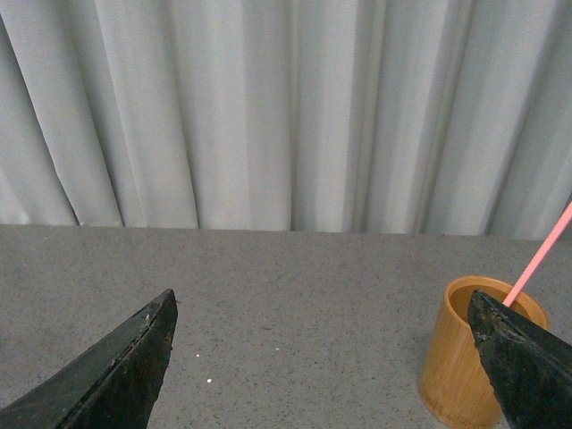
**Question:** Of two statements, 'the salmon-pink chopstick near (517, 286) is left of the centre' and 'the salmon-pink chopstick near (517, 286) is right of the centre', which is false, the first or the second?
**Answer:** the first

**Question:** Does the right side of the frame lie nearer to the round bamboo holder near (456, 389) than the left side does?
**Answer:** yes

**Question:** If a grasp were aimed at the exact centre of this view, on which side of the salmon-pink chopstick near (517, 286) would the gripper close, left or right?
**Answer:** left

